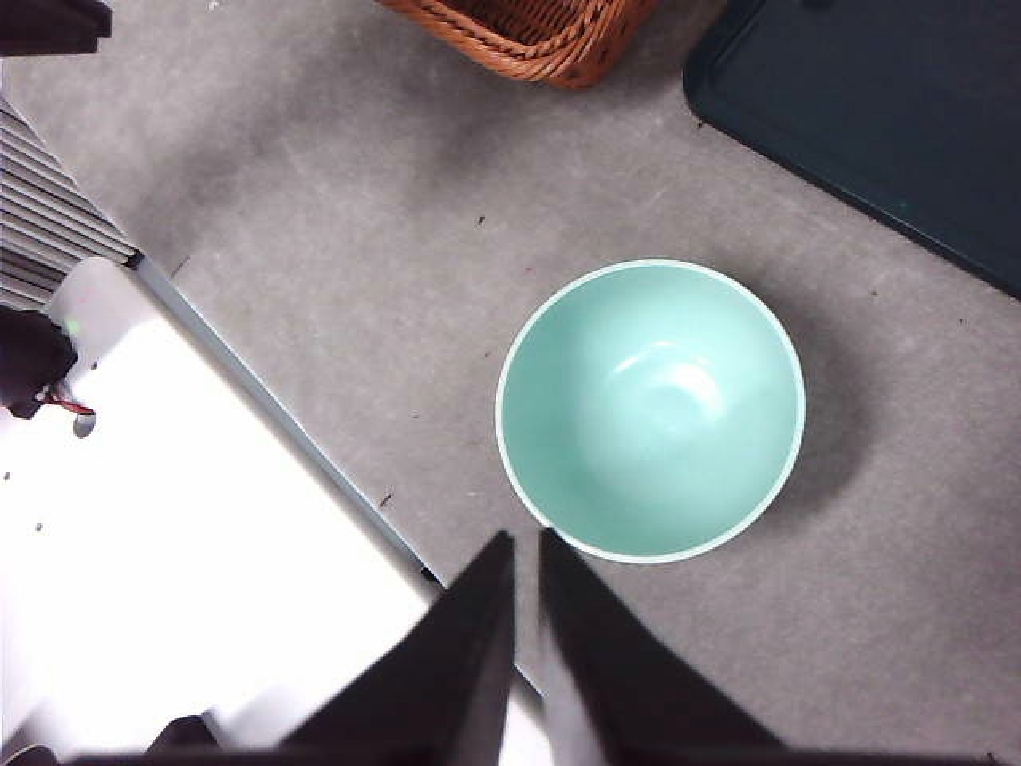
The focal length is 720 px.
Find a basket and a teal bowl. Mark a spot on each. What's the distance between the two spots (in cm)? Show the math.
Basket: at (565, 43), depth: about 32.2 cm
Teal bowl: at (650, 391), depth: about 33.4 cm
Offset in the image plane: about 16.0 cm
Depth offset = 33.4 - 32.2 = 1.2 cm
Straight-line distance = sqrt(offset in the image plane^2 + depth offset^2) = sqrt(16.0^2 + 1.2^2) = 16.0 cm
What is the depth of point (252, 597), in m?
0.383
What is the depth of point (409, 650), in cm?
8.3
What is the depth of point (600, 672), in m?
0.078
